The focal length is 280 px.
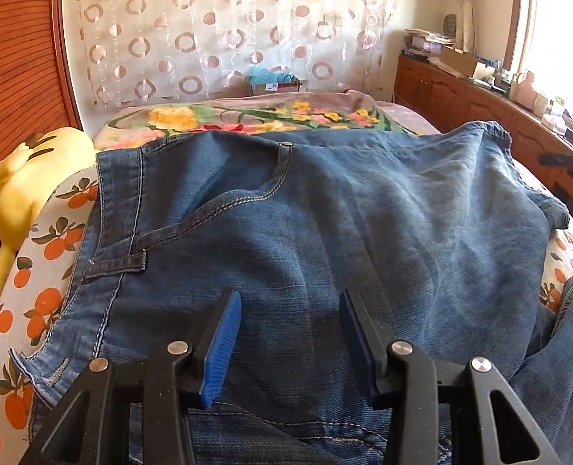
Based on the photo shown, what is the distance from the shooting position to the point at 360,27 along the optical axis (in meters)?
1.44

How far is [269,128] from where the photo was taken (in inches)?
34.39

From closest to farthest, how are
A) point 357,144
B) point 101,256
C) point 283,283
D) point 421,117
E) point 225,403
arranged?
point 225,403, point 283,283, point 101,256, point 357,144, point 421,117

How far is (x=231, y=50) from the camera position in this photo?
1.45 metres

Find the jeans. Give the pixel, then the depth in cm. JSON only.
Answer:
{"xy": [319, 220], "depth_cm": 15.9}

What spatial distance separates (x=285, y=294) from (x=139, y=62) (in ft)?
6.24

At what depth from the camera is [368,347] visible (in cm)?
7.5

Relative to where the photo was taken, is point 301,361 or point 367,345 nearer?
point 367,345

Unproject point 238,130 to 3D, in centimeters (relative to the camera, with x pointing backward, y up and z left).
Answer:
(-86.2, 33.5, 16.0)

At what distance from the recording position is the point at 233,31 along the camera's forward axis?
1362mm

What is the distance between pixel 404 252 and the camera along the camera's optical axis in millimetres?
136

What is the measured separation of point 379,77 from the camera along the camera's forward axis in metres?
1.71

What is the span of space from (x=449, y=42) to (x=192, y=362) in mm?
2172

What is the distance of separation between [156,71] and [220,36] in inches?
18.21

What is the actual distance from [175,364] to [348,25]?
200.7 cm

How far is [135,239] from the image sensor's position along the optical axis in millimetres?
150

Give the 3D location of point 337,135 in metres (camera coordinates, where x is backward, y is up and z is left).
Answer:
(-0.256, 0.095, -0.049)

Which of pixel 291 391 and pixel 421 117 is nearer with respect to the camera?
pixel 291 391
